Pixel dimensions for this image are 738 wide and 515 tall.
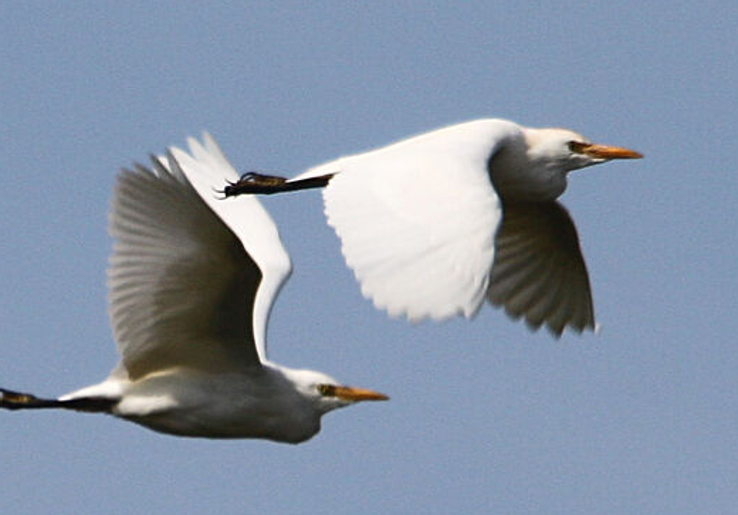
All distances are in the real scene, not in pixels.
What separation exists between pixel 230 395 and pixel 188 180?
5.55 feet

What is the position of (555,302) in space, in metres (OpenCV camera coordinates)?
(1.43, 0.35, 18.29)

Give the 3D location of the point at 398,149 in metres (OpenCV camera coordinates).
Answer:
(0.18, -0.66, 14.68)

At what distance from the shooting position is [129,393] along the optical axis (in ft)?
51.3

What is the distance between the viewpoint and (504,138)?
1594cm

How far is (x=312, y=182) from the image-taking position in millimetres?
15314

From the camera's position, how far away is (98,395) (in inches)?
615

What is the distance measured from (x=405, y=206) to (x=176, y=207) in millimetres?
2514

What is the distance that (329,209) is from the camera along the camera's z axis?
12970mm

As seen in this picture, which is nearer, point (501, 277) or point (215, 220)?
point (215, 220)

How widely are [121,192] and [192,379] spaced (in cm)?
130

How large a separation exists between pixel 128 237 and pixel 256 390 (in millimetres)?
1294

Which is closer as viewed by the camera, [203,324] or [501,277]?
[203,324]

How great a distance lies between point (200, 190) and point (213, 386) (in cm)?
212

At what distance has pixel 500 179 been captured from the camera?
16.6 meters

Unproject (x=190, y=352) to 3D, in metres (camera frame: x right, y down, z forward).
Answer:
(-1.16, 0.62, 15.54)

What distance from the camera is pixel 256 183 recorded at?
15.7m

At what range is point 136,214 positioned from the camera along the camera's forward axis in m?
15.4

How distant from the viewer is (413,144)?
14835mm

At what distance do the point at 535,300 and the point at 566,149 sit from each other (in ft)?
6.34

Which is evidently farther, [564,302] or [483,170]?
[564,302]
